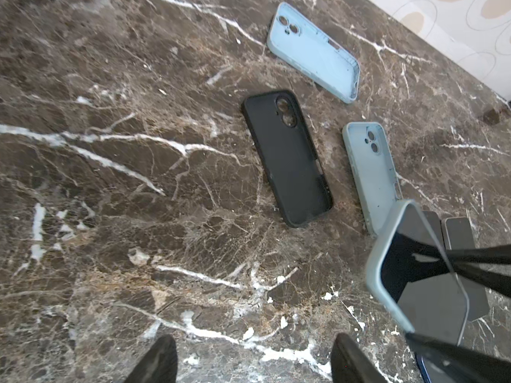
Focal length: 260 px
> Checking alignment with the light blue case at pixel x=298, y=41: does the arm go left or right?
I'd say right.
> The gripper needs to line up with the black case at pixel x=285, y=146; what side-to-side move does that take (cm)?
It comes to 4.2 cm right.
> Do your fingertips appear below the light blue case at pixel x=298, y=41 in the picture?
Yes.
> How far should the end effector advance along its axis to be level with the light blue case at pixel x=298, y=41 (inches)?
Approx. 13.6 in.
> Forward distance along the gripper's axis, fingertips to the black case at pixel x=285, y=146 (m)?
The black case at pixel x=285, y=146: 0.238 m.
